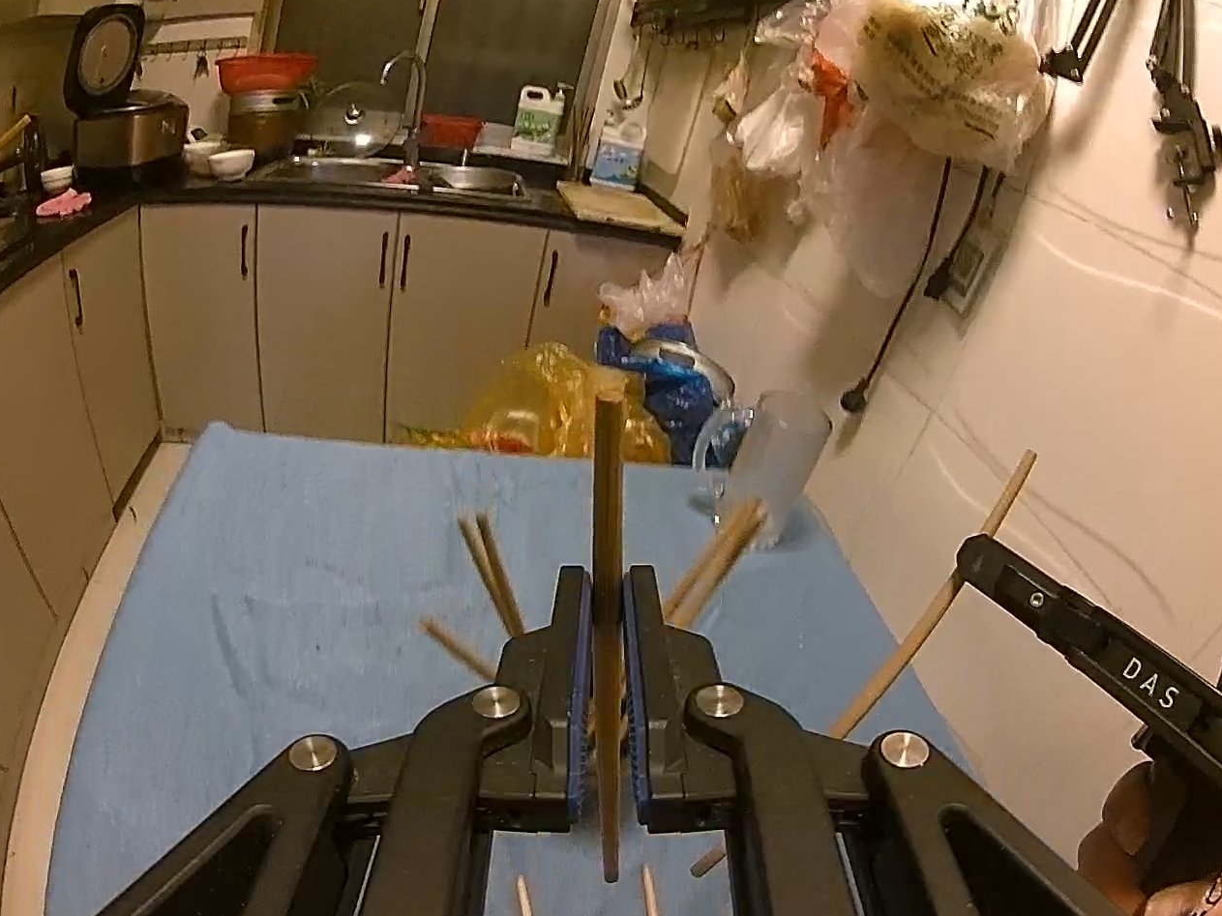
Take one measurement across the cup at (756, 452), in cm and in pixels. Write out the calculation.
Physical size ≈ 15.0 cm
Endpoints: (720, 521), (788, 392)
Apparent size = sqrt((788 - 720)^2 + (521 - 392)^2) = 146 px
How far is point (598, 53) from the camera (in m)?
1.616
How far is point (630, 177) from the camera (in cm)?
169.4
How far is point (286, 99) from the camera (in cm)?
130.2
